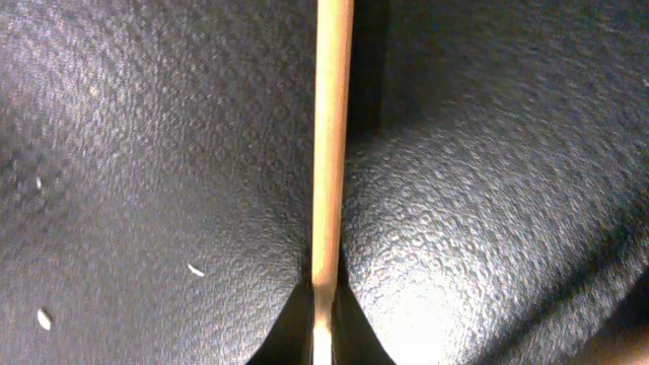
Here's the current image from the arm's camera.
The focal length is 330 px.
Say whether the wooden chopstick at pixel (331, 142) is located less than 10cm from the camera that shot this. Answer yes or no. yes
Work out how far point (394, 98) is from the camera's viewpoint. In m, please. 0.08
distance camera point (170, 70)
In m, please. 0.08
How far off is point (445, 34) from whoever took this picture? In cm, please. 7
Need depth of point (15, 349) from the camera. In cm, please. 12
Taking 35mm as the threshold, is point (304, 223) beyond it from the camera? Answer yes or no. yes
